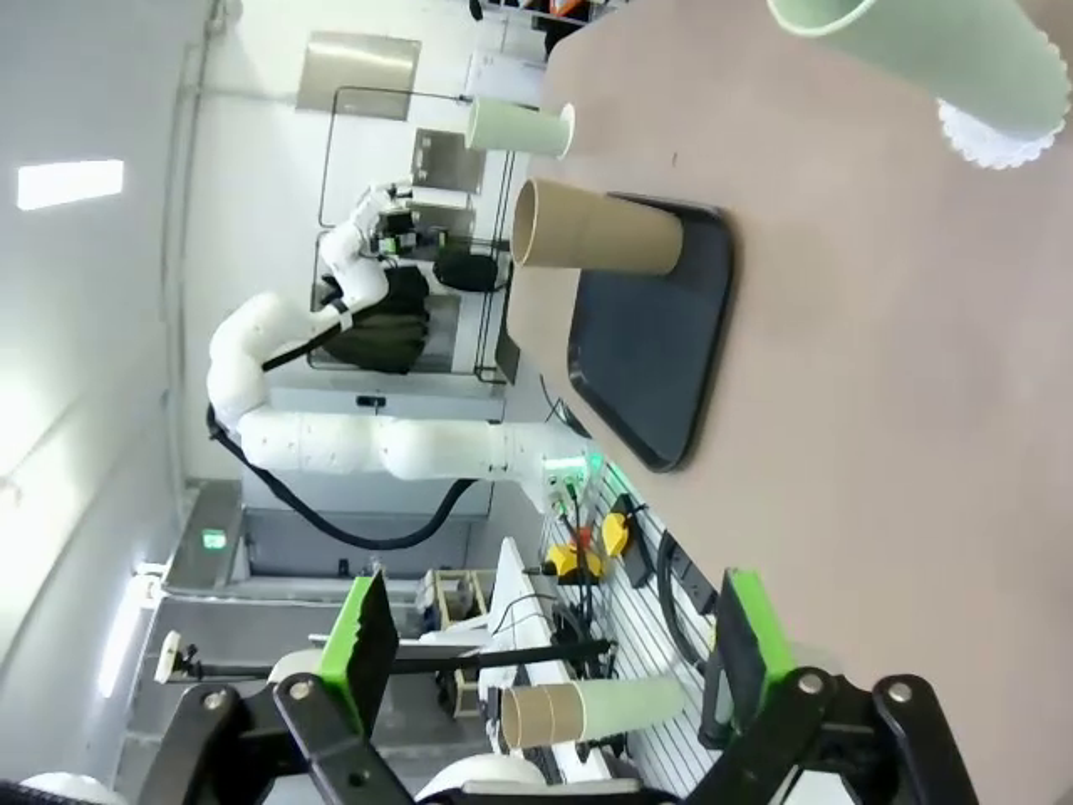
In the real world, the longest dimension of the brown cup at (567, 227) is about 171 mm.
From the image, the width of the brown cup at (567, 227) is estimated at 73 mm.
The estimated depth of the brown cup at (567, 227) from the camera is 533 mm.
